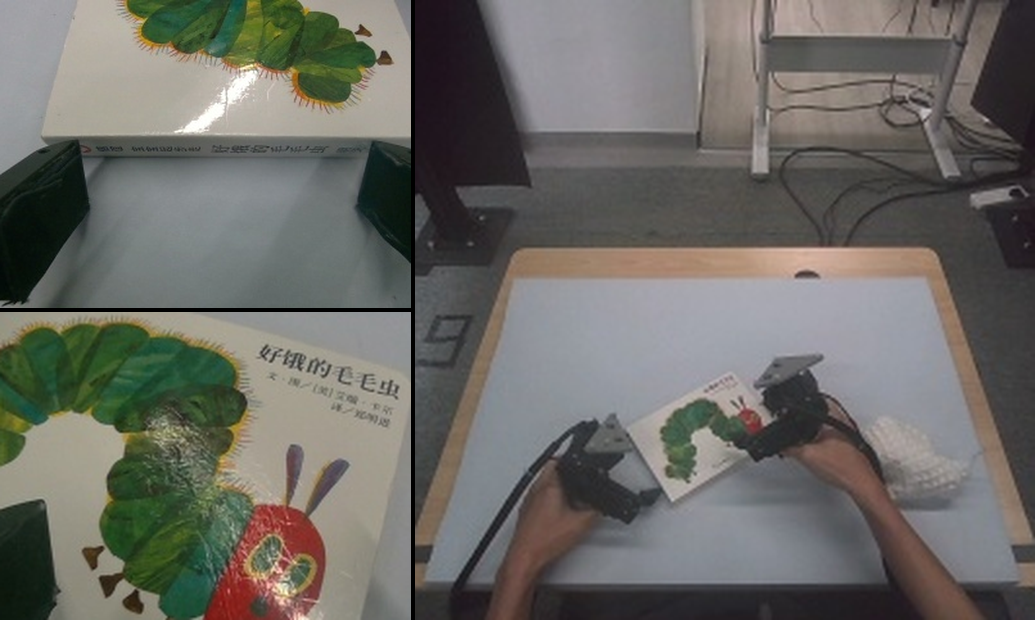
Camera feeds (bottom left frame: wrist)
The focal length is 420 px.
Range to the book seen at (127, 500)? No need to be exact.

Approximately 0.14 metres.

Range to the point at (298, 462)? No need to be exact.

Approximately 0.14 metres.

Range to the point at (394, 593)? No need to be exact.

Approximately 0.13 metres.

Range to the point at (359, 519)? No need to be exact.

Approximately 0.13 metres.

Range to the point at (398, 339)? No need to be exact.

Approximately 0.18 metres.

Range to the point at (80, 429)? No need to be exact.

Approximately 0.15 metres.

